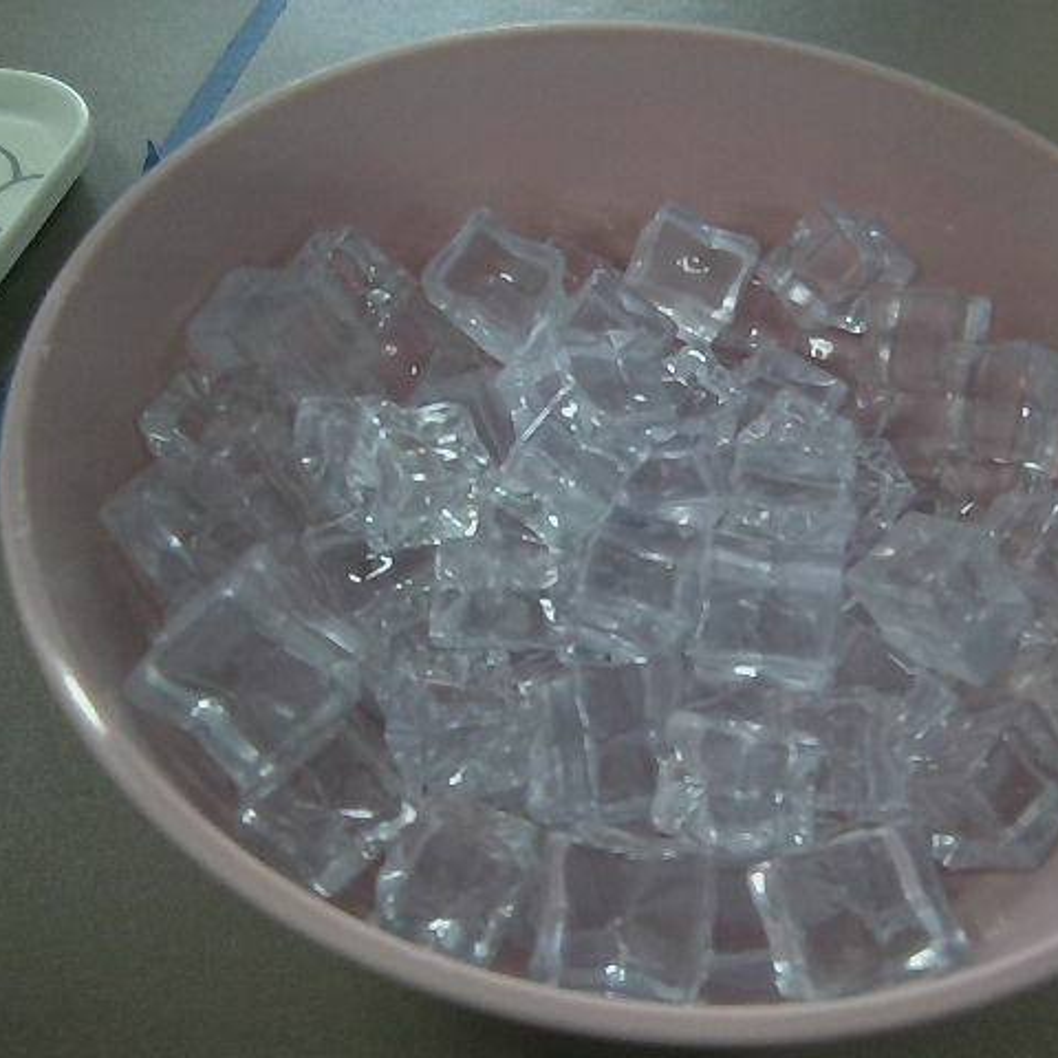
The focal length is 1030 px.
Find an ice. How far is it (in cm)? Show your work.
Position in the image: (854, 913)
Endpoints: (768, 935), (942, 888)
Span in the image = √((942 − 768)² + (935 − 888)²) = 180 px
Real span ≈ 2.7 cm
Depth = focal length × real span ÷ span in the image = 1030 × 2.7 ÷ 180 = 15.4 cm
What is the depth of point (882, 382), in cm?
22.8
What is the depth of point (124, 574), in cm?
15.4
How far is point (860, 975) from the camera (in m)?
0.141
